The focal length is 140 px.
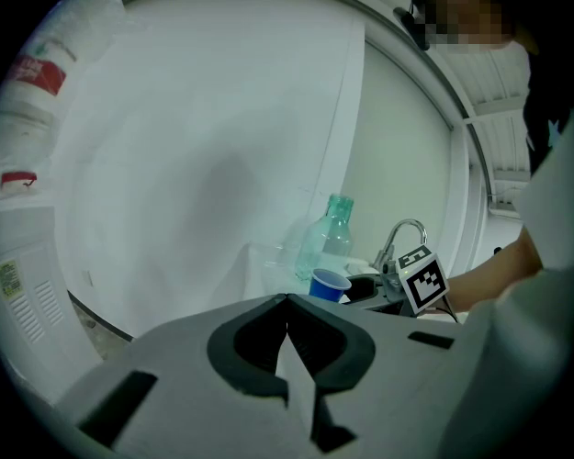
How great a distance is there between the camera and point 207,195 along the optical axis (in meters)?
0.373

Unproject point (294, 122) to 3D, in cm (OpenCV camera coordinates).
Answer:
(2.5, -34.5, 37.9)

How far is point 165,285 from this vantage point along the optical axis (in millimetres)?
395

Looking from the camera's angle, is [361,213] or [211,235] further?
[361,213]

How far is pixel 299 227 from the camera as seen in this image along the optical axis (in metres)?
0.454

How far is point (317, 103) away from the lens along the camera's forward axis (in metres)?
0.377

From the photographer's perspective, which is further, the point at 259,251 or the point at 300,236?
the point at 300,236

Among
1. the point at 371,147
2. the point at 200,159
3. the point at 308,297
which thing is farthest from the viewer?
the point at 371,147

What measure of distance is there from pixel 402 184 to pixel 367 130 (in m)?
0.396

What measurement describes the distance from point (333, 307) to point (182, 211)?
1.522 feet

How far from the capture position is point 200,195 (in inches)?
14.48

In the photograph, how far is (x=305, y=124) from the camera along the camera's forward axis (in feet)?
1.269

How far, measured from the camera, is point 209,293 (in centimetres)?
43.6

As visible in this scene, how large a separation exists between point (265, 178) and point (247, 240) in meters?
0.202

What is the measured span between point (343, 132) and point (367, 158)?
11.52 inches

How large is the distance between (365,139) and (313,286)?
76.5 centimetres

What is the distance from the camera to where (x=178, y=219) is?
36.6 cm

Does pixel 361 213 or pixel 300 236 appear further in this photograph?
pixel 361 213

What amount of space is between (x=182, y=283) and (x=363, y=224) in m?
0.843

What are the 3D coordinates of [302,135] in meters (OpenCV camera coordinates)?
(0.051, -0.303, 0.393)

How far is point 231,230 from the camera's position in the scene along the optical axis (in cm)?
41.0

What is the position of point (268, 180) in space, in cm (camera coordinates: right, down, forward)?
(-5.5, -14.9, 40.2)

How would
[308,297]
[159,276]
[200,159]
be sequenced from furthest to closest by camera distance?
[159,276], [200,159], [308,297]
